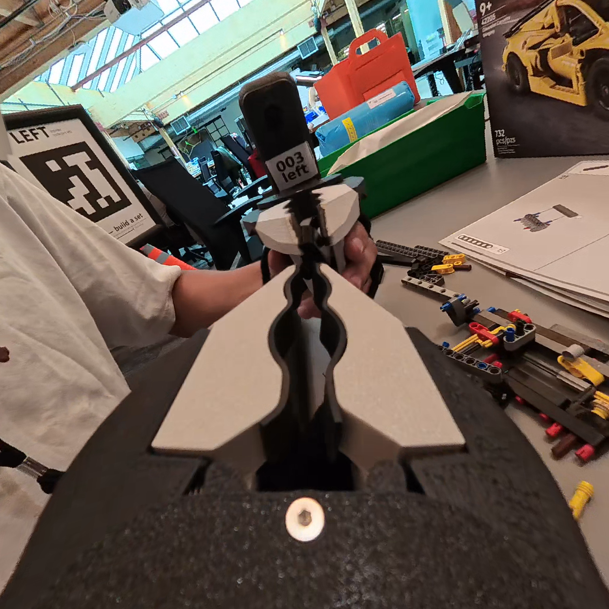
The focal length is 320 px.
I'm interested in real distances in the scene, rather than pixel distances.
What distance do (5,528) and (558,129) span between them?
0.672 meters

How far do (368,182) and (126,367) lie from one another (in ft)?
1.690

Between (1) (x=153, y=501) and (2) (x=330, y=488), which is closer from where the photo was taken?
(1) (x=153, y=501)

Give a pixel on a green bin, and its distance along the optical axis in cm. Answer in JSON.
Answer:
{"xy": [403, 168], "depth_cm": 51.1}

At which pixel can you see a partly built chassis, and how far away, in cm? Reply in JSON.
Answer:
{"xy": [546, 368], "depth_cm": 20.0}

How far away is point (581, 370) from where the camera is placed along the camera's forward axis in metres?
0.185

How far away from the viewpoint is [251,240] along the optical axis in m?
1.673

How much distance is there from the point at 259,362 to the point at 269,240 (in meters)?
0.105

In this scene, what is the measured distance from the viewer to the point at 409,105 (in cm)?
114.9

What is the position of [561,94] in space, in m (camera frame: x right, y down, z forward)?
(0.315, -0.259, 0.380)

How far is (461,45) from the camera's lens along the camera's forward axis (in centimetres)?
263.5

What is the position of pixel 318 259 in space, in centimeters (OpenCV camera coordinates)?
(0.7, -2.1, 14.4)

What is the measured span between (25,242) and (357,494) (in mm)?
392

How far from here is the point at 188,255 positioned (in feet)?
12.394

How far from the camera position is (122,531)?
49 mm

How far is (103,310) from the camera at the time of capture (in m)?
0.383

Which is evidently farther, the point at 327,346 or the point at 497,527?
the point at 327,346

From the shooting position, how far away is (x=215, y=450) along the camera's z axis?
64mm

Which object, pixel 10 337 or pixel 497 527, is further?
pixel 10 337
